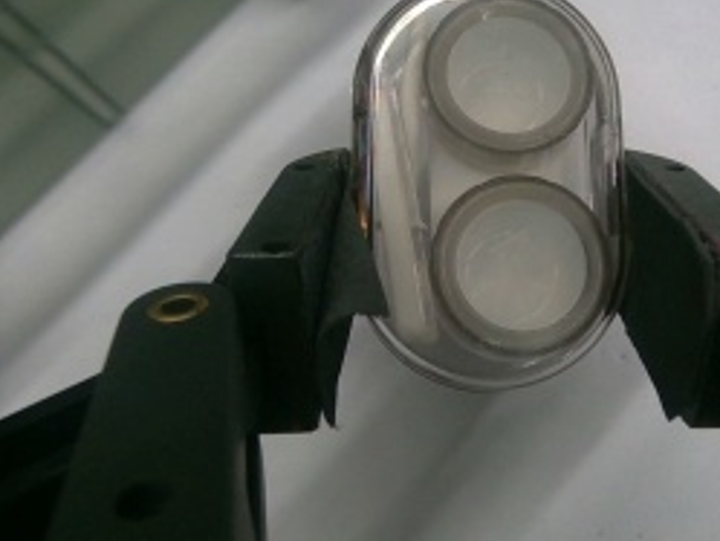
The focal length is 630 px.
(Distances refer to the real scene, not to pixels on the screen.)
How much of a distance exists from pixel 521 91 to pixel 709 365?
4.5 cm

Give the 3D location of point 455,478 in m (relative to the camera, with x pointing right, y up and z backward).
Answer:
(0.019, -0.040, -0.121)

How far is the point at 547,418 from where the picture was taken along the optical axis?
121mm

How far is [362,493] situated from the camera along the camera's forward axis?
4.82 inches

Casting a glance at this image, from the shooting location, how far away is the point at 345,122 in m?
0.14

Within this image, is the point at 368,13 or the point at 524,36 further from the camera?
the point at 368,13

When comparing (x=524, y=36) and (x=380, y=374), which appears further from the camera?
(x=380, y=374)

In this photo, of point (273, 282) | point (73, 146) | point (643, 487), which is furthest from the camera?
point (73, 146)

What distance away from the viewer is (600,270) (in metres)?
0.08

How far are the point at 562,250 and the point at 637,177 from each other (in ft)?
0.06

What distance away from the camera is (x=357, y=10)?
5.58 inches

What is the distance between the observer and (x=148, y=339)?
0.07 m

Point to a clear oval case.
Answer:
(490, 183)

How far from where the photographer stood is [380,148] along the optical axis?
88mm

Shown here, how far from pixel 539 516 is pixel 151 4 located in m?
0.12

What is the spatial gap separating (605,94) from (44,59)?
3.74 inches

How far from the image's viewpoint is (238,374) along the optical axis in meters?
0.07

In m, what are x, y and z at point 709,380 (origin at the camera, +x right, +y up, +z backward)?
(0.042, -0.013, -0.071)
